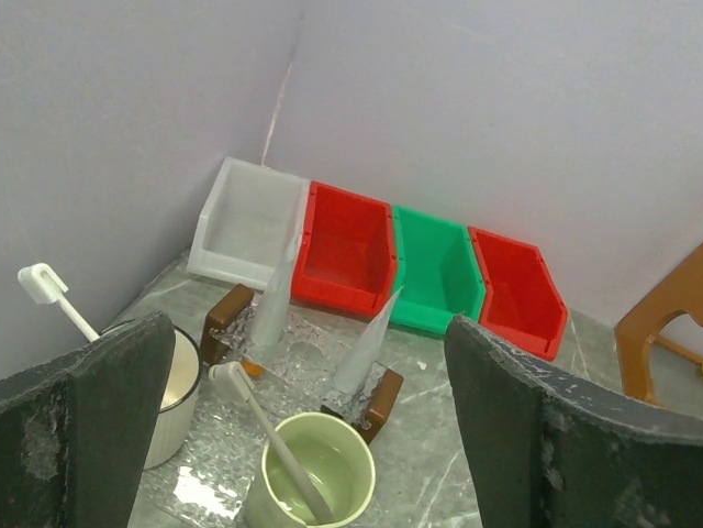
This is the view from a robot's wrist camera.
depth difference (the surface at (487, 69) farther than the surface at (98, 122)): 29 centimeters
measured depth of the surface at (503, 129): 68 centimeters
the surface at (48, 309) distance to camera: 40 centimeters
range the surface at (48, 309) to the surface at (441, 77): 56 centimeters
